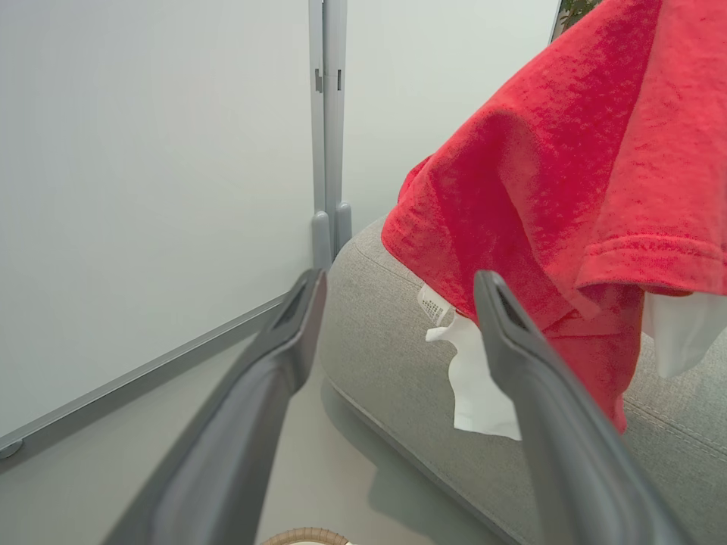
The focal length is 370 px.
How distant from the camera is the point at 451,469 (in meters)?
0.420

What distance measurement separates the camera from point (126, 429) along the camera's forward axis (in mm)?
600

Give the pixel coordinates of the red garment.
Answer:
(625, 151)

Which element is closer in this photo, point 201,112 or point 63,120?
point 63,120

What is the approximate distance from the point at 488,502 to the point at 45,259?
59.3cm

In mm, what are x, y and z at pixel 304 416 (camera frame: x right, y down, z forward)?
(-98, 242, 633)

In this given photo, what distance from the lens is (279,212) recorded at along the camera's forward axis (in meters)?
0.694

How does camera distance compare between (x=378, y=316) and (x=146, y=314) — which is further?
(x=146, y=314)

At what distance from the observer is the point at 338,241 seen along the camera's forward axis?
0.832 metres

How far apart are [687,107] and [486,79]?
41.36 inches

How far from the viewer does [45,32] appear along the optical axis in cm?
37.1

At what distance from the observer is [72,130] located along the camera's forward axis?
42.5cm

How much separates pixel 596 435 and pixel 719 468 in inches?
12.57

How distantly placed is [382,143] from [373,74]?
0.146 m

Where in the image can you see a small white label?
(435, 306)

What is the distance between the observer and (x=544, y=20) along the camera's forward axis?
111.9cm

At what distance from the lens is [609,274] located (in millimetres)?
127

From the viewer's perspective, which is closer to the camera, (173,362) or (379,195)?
(173,362)

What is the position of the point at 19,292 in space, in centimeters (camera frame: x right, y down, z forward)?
(-41.4, 2.4, 45.5)
